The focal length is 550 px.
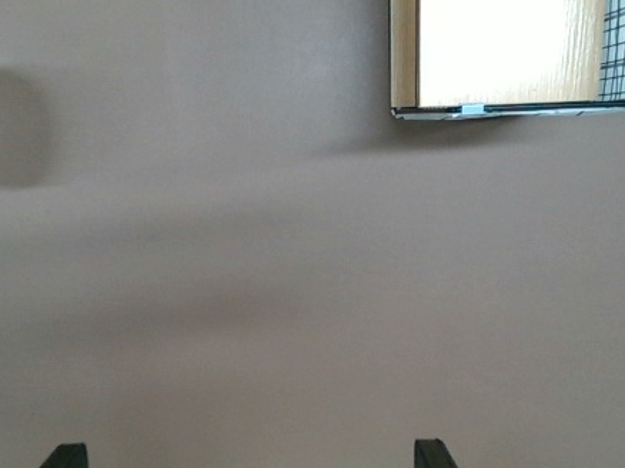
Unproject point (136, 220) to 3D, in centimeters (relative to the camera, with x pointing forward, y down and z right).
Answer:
(65.4, -1.6, -21.2)

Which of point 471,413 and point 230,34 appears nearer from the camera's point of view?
point 230,34

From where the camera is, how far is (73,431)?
0.71 metres

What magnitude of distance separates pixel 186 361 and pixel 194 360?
11mm

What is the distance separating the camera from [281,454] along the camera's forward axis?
722 millimetres

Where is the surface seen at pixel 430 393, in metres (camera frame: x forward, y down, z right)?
(0.708, 0.205, 0.151)

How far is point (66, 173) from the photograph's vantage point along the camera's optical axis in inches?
25.24

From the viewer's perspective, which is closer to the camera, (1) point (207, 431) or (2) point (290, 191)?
(2) point (290, 191)

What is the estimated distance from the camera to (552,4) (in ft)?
1.52

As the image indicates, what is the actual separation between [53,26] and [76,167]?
0.16 m

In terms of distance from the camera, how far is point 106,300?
67.4cm

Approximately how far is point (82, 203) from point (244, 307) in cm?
23.3

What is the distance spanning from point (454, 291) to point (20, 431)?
597mm

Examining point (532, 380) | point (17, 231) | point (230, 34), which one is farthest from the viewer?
point (532, 380)

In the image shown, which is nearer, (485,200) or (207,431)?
(485,200)

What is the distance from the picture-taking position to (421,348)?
2.280ft

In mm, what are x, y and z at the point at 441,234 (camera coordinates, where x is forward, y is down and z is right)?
(665, 1, 154)

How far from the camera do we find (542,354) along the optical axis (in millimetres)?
700

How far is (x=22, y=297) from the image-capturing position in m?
0.67

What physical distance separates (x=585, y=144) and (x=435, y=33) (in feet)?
0.95

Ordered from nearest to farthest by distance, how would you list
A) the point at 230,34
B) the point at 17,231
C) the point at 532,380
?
1. the point at 230,34
2. the point at 17,231
3. the point at 532,380

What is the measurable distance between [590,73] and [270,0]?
1.094ft

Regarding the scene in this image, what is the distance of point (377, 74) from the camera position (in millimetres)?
625
